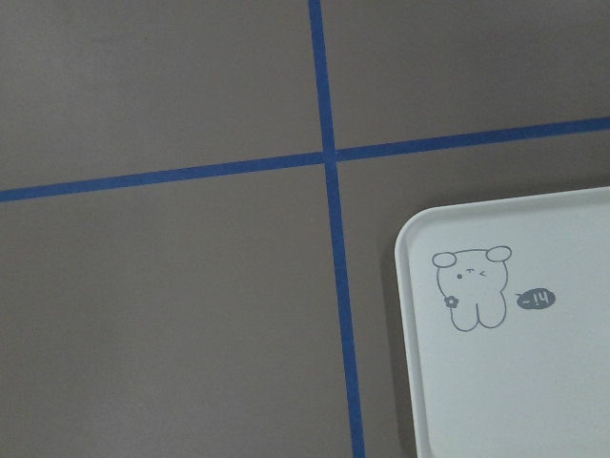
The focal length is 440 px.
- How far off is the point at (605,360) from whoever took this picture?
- 334 millimetres
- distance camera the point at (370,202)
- 354 millimetres
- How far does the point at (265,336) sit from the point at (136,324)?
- 109 millimetres
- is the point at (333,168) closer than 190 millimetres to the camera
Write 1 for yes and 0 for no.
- 0
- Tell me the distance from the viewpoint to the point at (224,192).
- 364 millimetres
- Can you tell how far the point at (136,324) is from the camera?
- 370 millimetres
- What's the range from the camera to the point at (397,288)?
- 351 millimetres
